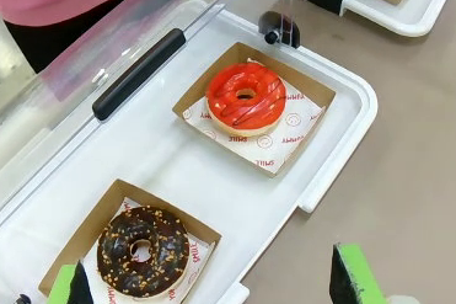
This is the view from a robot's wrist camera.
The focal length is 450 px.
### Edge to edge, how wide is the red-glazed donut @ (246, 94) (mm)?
Around 88 mm across.

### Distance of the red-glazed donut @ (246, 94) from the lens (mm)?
Estimated at 511 mm.

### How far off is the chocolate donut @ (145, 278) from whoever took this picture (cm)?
Around 40.3 cm.

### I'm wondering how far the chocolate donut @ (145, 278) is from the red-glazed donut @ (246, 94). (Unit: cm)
Straight line: 23.5 cm.

